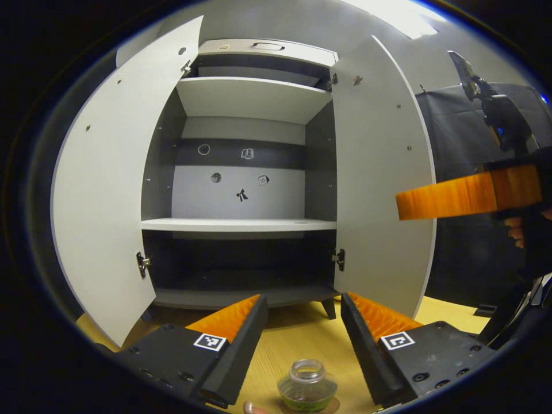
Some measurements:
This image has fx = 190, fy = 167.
### Estimate the extra distance from the camera to the spot at (305, 332) compared with the spot at (314, 345). Give it in metres.
Depth-wise, the spot at (305, 332) exceeds the spot at (314, 345) by 0.059 m.

### From the camera's point of view, which is nearer: the spot at (357, 288) or the spot at (329, 321)?
Checking the spot at (357, 288) against the spot at (329, 321), the one with less depth is the spot at (357, 288).

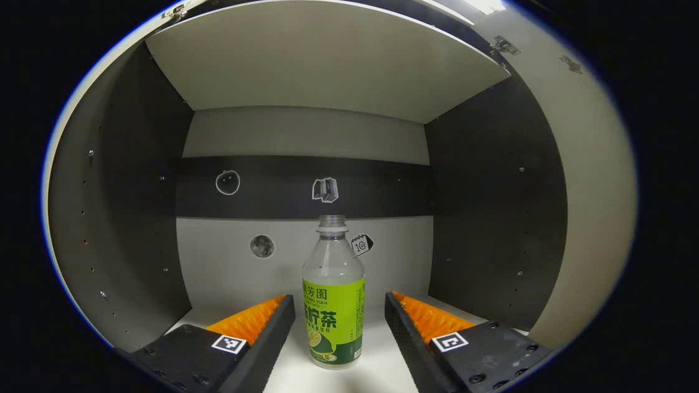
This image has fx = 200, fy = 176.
### Estimate the extra distance from the camera to the spot at (452, 238) compared with the spot at (374, 336). Give it in metres.
Depth-wise, the spot at (452, 238) exceeds the spot at (374, 336) by 0.091 m.

### From the camera's point of view, which is nearer: the spot at (213, 261) or the spot at (425, 169)?
Checking the spot at (213, 261) against the spot at (425, 169), the one with less depth is the spot at (213, 261).

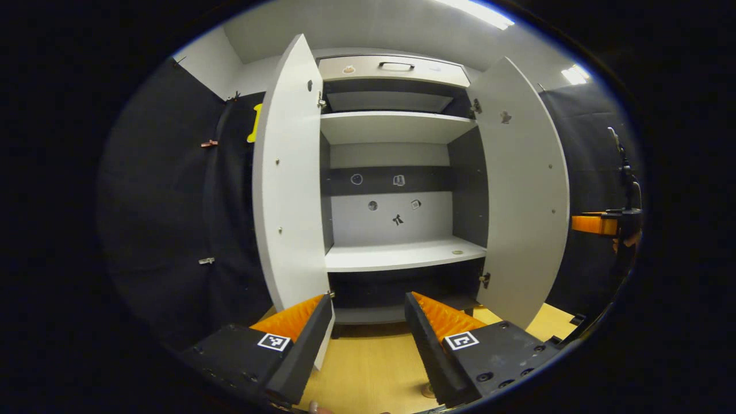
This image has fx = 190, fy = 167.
### From the camera's point of view, which is nearer: the white cabinet seen at (397, 144) or the spot at (489, 139)?
Checking the white cabinet seen at (397, 144) against the spot at (489, 139), the one with less depth is the spot at (489, 139).

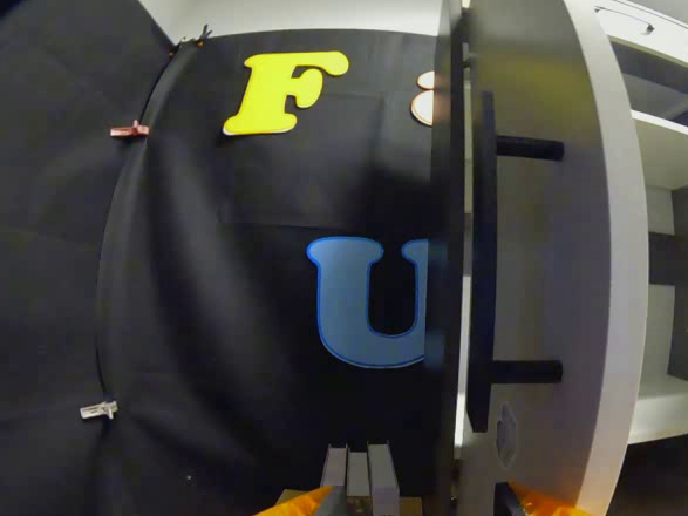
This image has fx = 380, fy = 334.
### From the camera's point of view, which is nearer: the spot at (297, 54) or the shelves seen at (686, 406)?
Checking the spot at (297, 54) against the shelves seen at (686, 406), the one with less depth is the shelves seen at (686, 406).

